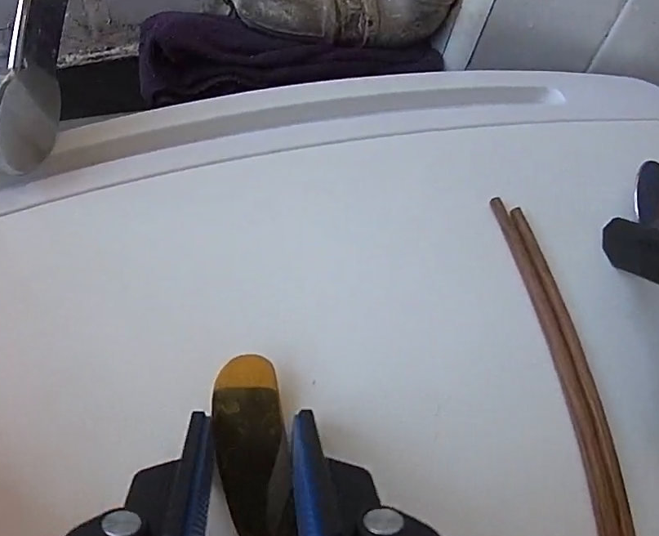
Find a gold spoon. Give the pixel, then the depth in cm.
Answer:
(247, 448), 11.5 cm

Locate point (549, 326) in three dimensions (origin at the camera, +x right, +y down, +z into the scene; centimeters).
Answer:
(7.4, 1.8, 15.4)

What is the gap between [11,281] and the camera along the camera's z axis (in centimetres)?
13.8

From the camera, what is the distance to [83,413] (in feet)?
0.40

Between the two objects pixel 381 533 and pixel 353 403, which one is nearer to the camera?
pixel 381 533

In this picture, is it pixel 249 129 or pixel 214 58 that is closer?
pixel 249 129

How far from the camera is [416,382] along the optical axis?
14.1 cm

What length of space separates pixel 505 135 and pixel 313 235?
10.2 centimetres

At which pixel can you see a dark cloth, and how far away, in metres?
(256, 57), 0.241 metres

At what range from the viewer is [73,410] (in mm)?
122

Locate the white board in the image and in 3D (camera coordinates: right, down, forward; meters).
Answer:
(92, 294), at (-0.072, 0.007, 0.140)

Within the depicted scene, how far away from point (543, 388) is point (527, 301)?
0.03 metres

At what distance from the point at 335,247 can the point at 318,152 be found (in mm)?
41

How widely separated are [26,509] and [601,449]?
0.17 metres

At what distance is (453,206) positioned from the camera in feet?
0.58

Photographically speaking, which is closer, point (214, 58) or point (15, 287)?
point (15, 287)

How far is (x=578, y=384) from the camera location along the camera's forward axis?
0.477 feet

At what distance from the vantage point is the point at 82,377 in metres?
0.13

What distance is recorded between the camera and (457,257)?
16.5cm

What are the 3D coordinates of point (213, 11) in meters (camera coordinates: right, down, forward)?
(-0.063, -0.154, 0.263)
